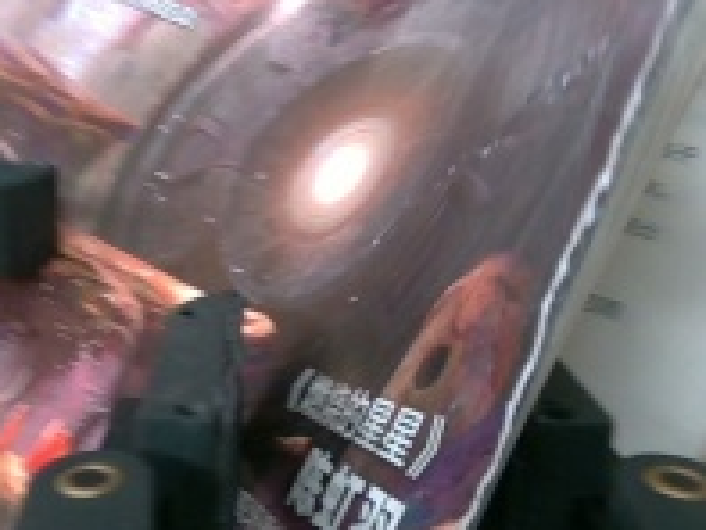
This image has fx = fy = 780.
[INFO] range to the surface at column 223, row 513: 7.2 centimeters.
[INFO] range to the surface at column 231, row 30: 13.1 centimeters.
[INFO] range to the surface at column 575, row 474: 7.5 centimeters.
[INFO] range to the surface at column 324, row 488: 8.5 centimeters.
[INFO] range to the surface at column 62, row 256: 12.9 centimeters.
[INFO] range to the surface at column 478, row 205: 8.8 centimeters.
